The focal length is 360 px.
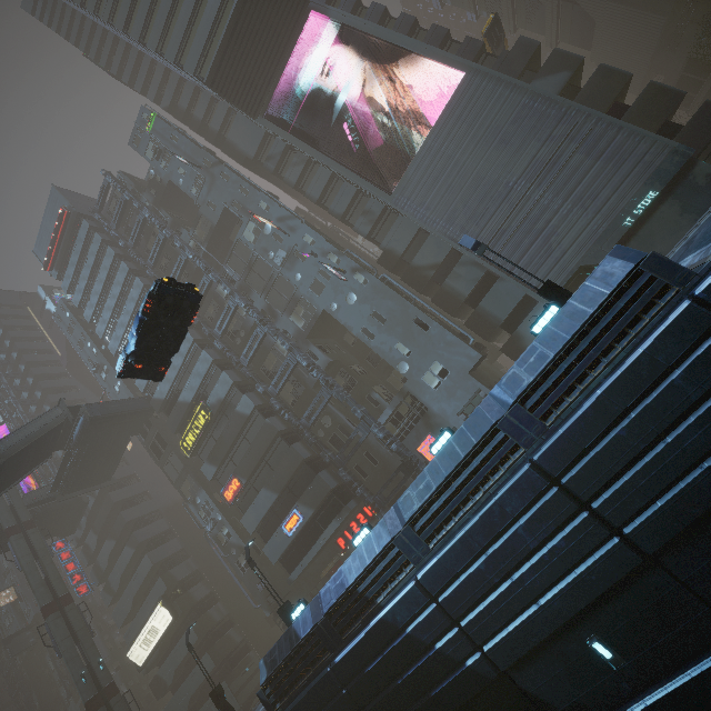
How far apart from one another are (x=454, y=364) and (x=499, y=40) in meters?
27.8

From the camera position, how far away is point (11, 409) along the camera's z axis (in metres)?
54.3

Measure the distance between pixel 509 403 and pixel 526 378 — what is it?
0.98 metres

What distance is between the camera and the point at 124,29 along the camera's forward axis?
33.0 metres

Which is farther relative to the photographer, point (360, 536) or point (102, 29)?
point (102, 29)

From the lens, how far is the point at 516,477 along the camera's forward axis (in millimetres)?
11008

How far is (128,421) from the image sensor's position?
34.4 meters

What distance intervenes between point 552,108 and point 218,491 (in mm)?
39393

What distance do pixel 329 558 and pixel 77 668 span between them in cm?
2357

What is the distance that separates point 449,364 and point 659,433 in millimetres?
15160

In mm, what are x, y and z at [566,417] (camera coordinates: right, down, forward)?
(6320, 1851, 10672)

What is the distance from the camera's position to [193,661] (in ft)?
125

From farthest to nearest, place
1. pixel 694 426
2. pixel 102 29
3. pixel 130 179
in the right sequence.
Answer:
1. pixel 102 29
2. pixel 130 179
3. pixel 694 426

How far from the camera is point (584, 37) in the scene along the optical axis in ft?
136

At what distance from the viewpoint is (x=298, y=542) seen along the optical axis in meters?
27.4

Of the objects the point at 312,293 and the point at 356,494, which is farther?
the point at 312,293

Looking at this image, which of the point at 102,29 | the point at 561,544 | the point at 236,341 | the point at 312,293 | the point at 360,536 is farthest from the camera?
the point at 102,29

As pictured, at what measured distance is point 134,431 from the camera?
3694 centimetres

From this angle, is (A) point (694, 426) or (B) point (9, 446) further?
(B) point (9, 446)

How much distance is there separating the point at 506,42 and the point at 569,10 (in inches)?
716

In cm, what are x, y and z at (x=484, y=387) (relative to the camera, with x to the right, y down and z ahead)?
(849, 208, 2331)

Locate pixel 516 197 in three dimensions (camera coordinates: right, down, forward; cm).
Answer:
(938, -925, 2078)

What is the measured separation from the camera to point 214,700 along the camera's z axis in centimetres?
2175
